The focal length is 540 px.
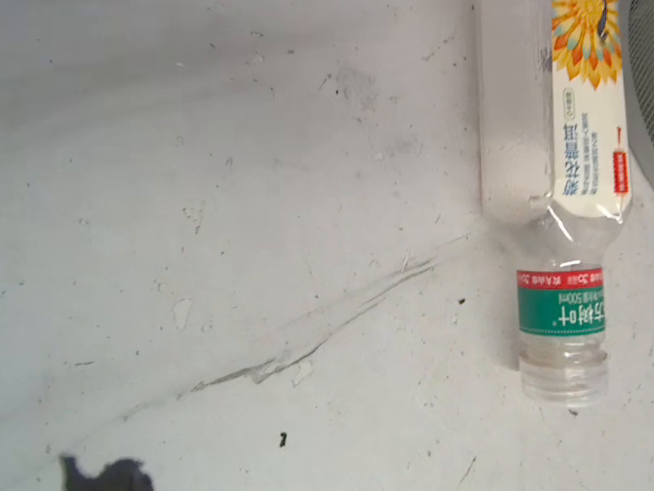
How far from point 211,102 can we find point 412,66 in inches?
3.86

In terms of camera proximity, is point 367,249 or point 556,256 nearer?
point 556,256

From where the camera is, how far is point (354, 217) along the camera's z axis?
0.258 meters

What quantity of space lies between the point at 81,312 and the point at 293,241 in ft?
0.273

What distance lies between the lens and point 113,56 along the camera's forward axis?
23.6 cm

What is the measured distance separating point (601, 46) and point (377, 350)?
0.540 ft

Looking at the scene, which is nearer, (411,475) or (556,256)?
(556,256)

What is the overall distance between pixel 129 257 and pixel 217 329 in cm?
4.4

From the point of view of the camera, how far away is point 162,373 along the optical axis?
0.783 ft

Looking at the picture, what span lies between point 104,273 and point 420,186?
139 millimetres

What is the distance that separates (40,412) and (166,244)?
6.9cm

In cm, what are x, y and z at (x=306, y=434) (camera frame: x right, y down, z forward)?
(-0.6, 7.5, 25.1)

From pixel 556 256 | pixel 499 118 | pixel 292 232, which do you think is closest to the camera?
pixel 556 256

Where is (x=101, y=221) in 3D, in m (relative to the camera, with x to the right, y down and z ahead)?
(-0.085, -0.011, 0.235)

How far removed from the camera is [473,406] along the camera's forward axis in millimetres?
270

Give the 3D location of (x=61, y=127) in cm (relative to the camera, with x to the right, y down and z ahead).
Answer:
(-10.0, -4.5, 23.2)

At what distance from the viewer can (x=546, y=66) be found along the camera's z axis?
21.6 cm

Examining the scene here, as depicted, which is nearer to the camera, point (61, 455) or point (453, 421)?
point (61, 455)

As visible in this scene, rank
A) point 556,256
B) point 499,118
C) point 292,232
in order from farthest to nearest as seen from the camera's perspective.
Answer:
point 499,118, point 292,232, point 556,256

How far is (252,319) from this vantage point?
247 millimetres

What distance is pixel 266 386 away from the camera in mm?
247

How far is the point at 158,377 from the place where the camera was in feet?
0.782

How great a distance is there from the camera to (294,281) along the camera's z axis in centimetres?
25.1
